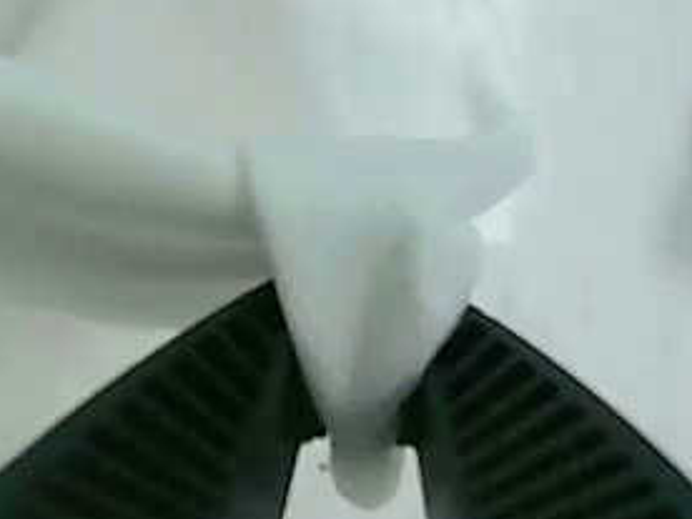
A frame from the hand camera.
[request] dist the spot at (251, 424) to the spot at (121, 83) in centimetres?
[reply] My estimate is 10.3 centimetres.
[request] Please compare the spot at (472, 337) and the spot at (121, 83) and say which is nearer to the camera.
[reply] Looks like the spot at (472, 337).
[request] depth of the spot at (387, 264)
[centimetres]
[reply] 13.3 centimetres.
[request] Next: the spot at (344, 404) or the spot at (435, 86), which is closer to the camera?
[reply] The spot at (344, 404) is closer to the camera.
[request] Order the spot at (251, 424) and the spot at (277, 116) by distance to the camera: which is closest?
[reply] The spot at (251, 424) is closer to the camera.
